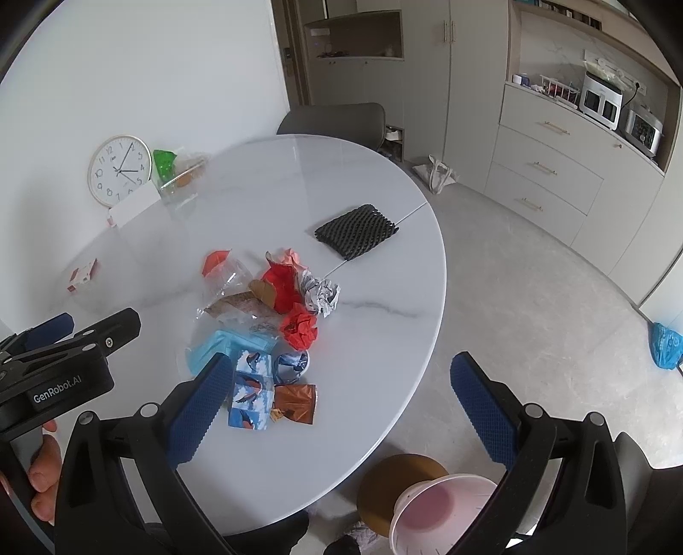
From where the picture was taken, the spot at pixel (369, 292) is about 40.8 centimeters away.
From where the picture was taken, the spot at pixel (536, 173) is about 126.3 centimeters away.
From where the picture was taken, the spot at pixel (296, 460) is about 26.3 centimeters away.
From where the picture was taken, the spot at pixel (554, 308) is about 111.9 centimeters away.
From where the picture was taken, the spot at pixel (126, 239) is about 60.4 centimeters away.
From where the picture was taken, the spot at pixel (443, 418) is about 89.6 centimeters away.
